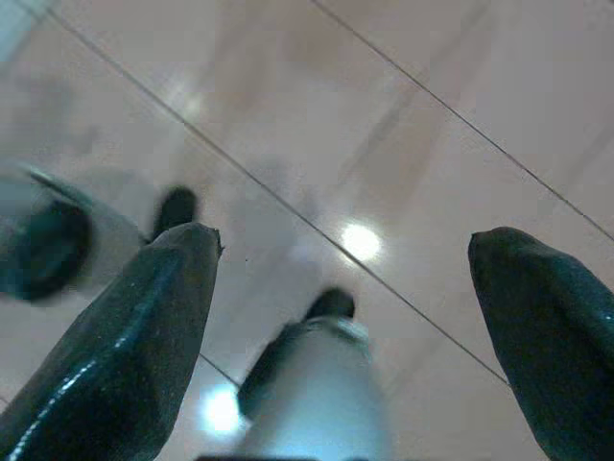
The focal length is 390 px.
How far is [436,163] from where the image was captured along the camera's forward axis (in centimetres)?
61.1

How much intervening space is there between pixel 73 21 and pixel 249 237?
447 mm

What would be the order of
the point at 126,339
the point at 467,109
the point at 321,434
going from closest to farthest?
the point at 126,339
the point at 321,434
the point at 467,109

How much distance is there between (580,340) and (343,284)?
1.850 ft

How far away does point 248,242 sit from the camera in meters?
0.627

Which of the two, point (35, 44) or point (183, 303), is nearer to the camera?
point (183, 303)

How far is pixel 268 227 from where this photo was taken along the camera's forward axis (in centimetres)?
62.4

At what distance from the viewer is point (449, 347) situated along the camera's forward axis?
609 mm

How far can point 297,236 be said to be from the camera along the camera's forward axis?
622 mm

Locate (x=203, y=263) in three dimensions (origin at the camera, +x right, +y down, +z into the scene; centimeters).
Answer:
(-2.3, 0.9, 8.7)

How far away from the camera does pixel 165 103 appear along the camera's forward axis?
626mm

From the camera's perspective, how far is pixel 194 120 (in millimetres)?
625

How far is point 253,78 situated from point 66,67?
30.7cm

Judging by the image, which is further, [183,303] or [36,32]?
[36,32]

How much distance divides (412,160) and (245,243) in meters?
0.294

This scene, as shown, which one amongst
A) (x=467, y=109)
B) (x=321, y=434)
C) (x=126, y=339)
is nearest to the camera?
(x=126, y=339)

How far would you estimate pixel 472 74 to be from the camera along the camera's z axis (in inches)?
23.89

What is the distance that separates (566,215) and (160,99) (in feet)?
2.195

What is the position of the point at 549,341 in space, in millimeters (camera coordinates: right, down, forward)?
(43, 21, 69)

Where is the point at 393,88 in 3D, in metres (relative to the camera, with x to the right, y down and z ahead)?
(0.137, -0.213, 0.612)

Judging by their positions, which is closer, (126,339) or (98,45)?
(126,339)

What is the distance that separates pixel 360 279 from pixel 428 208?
0.504 ft

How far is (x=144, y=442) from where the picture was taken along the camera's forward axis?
6.6 cm
